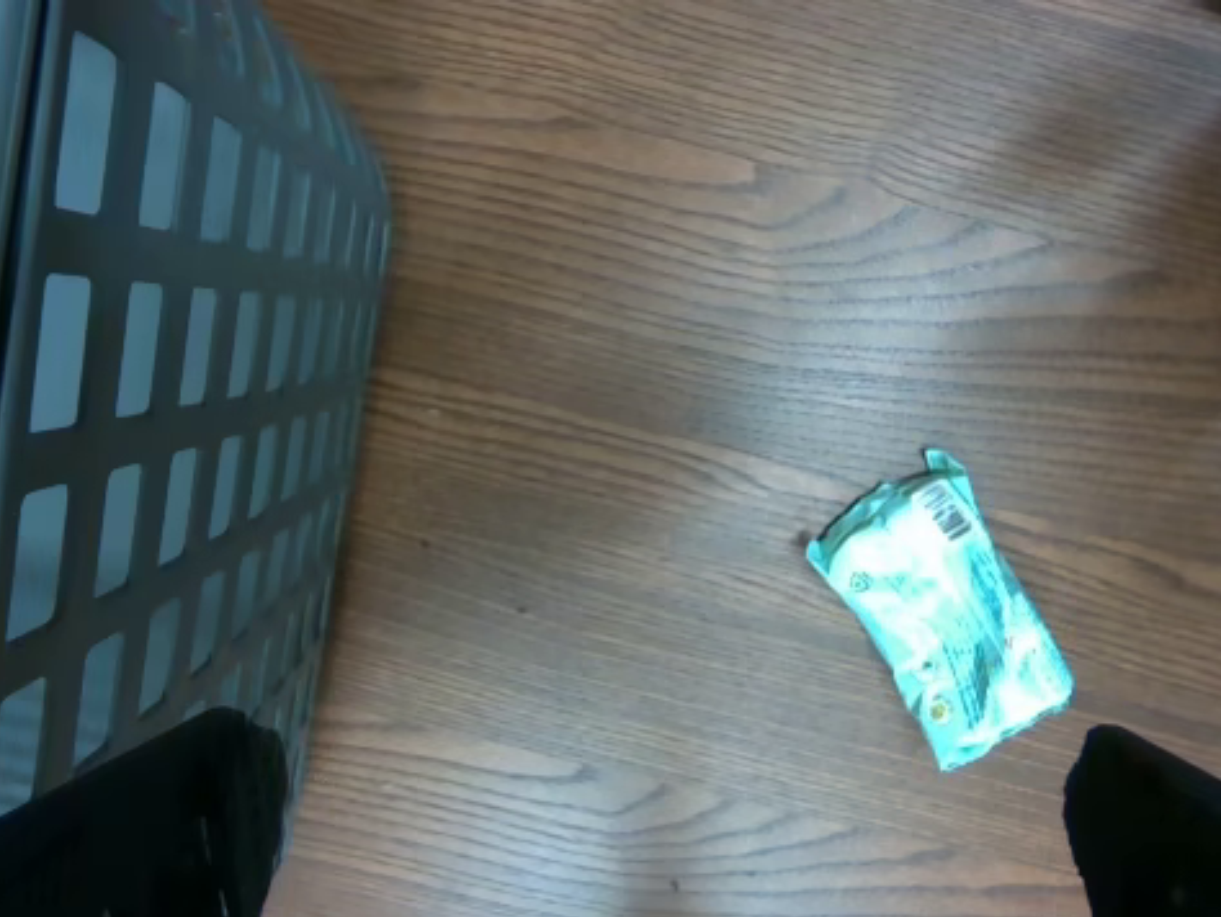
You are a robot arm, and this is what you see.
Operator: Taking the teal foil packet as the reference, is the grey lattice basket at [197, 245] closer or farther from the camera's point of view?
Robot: Closer
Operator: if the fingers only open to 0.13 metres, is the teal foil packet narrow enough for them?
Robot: Yes
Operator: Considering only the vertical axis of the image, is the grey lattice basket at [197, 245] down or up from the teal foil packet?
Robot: Up
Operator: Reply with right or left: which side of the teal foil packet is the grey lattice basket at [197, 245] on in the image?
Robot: Left
